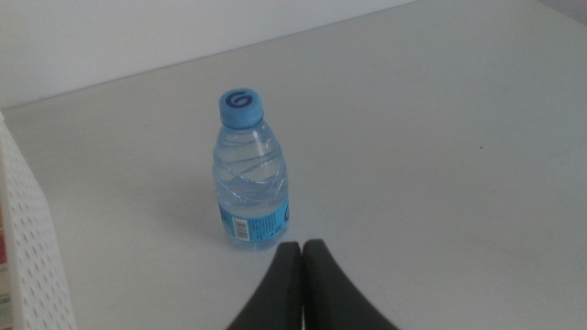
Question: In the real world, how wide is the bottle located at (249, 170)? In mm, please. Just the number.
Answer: 61

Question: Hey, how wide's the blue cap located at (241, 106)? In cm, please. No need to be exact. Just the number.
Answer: 3

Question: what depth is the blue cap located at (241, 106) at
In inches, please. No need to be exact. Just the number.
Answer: 11

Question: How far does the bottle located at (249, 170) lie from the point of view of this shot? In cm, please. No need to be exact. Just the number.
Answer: 33

